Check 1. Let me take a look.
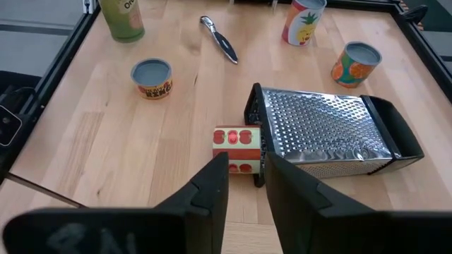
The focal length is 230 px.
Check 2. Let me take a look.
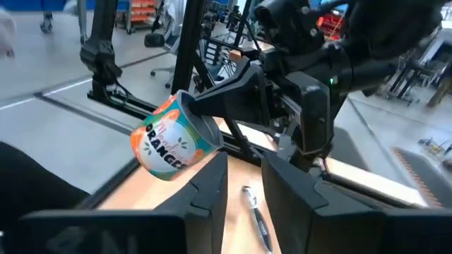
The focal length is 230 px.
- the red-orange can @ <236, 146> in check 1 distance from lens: 27.4 cm.
